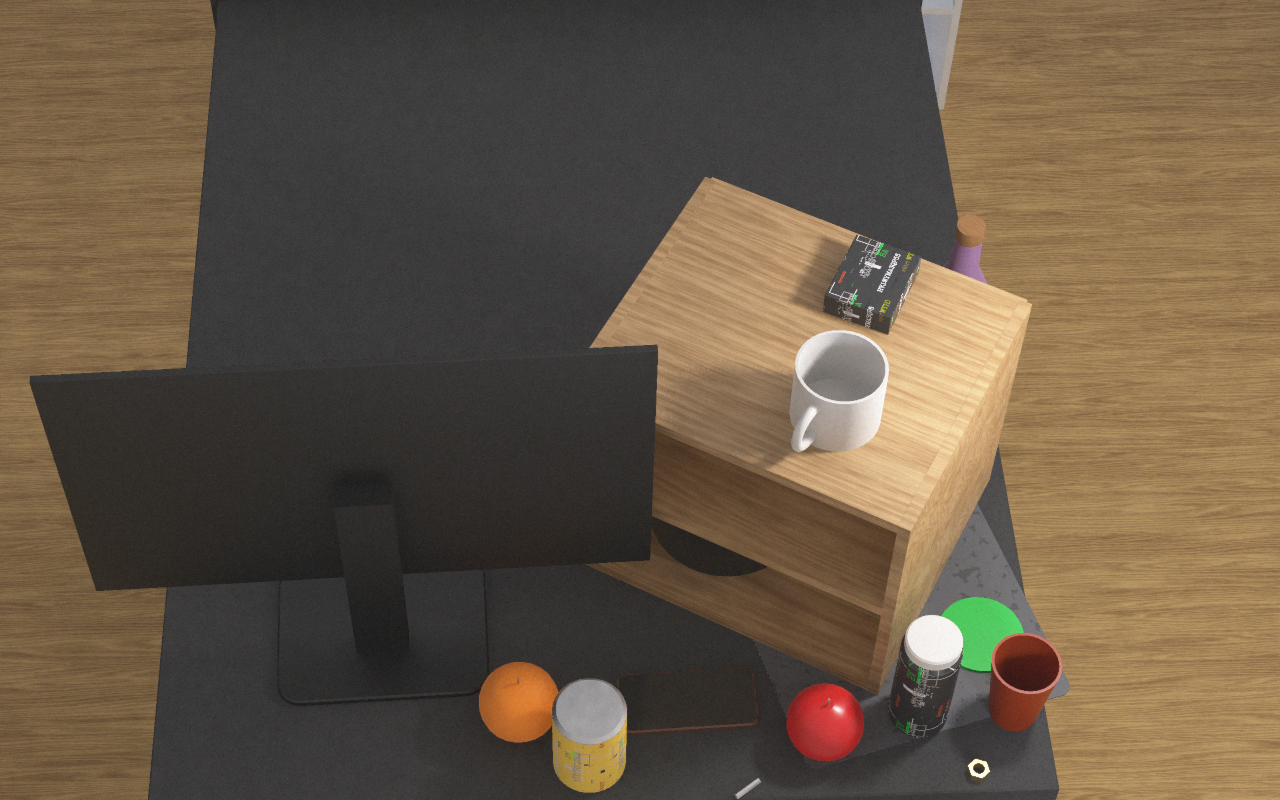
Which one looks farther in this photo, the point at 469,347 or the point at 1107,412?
the point at 1107,412

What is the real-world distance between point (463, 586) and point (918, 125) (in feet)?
2.892

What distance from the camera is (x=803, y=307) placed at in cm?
230.1

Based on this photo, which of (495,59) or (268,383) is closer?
(268,383)

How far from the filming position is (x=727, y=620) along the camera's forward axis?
2.422 m

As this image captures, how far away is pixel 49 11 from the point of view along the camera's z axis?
422.7 cm

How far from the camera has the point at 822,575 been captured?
2284 millimetres

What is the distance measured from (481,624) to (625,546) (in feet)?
0.663

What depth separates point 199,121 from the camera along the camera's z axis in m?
4.066

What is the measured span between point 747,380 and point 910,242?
0.591 metres

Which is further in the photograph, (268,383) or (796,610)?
(796,610)

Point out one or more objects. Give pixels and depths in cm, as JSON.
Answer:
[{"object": "monitor", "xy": [361, 494], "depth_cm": 218.9}, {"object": "cup", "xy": [1022, 679], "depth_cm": 237.2}]

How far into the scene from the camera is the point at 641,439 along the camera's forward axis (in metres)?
2.175

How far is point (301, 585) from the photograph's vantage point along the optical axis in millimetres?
2444

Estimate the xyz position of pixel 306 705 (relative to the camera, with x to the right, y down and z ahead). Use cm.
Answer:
(-34.4, 31.6, 236.5)

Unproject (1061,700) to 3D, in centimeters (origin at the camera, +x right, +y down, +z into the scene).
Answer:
(62.4, 44.5, 338.9)

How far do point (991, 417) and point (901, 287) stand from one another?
182mm

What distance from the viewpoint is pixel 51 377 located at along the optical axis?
2037 millimetres
